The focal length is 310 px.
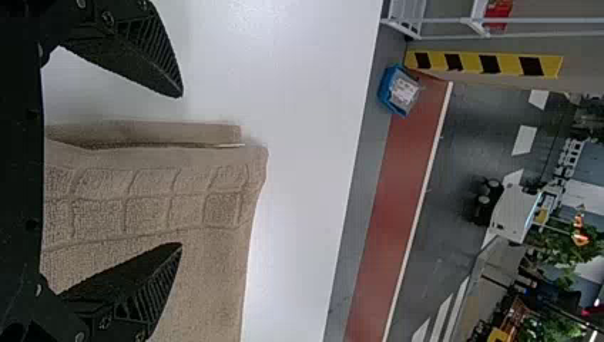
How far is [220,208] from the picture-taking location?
0.913ft

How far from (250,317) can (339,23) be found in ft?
1.105

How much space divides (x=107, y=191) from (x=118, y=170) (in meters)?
0.016

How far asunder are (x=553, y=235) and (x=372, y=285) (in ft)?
22.135

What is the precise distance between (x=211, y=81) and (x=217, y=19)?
4.6cm

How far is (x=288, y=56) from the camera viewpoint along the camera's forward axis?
0.284 meters

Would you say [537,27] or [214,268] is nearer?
[214,268]

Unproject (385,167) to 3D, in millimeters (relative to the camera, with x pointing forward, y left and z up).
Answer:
(2219, -597, 17)

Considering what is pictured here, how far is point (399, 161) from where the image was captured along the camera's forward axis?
92.87 inches

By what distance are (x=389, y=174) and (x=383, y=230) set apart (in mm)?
502

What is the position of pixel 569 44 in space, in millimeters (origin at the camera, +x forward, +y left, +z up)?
(1398, -1221, 572)

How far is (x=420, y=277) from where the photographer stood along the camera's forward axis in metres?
3.545

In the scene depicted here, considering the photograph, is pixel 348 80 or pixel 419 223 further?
pixel 419 223

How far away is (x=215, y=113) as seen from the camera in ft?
0.819

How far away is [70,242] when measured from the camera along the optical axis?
20.2cm

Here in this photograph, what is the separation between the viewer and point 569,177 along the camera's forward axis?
11.106 meters

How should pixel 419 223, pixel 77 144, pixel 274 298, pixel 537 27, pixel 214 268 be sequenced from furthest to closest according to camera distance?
pixel 419 223, pixel 537 27, pixel 274 298, pixel 214 268, pixel 77 144

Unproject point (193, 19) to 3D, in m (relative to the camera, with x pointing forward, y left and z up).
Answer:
(0.216, 0.077, 0.106)

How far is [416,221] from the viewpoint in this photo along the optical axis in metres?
2.954

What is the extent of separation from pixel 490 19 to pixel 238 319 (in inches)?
60.71

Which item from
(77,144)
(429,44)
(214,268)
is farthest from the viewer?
(429,44)

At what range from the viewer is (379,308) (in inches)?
116.53

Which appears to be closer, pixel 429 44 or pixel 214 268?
pixel 214 268
